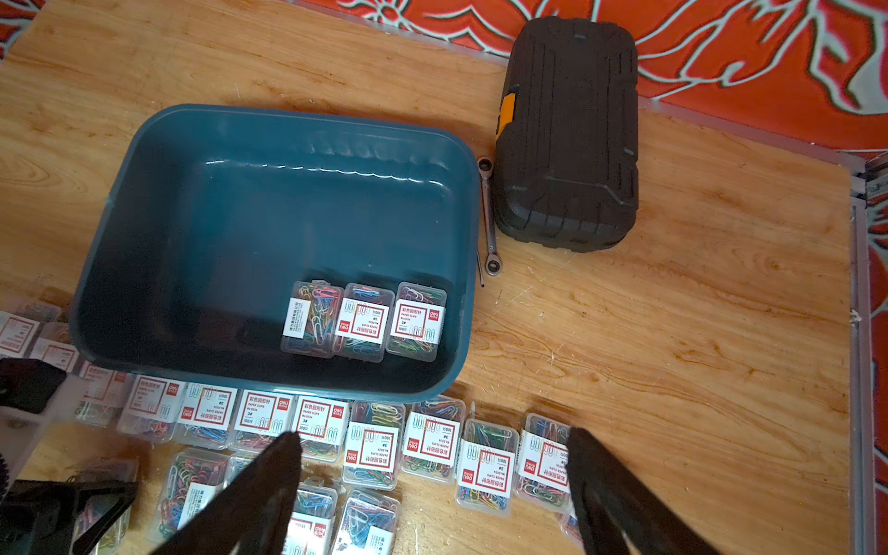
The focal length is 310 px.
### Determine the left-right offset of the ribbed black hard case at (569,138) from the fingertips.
right by 0.137 m

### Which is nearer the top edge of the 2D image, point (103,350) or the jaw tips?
point (103,350)

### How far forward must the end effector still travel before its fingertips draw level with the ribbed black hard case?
0.285 m

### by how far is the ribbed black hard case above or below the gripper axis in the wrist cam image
up by 0.058 m

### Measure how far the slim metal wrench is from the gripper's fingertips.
0.302 m

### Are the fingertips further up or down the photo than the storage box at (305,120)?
down

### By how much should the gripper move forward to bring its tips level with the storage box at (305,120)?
0.294 m

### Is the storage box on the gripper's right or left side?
left

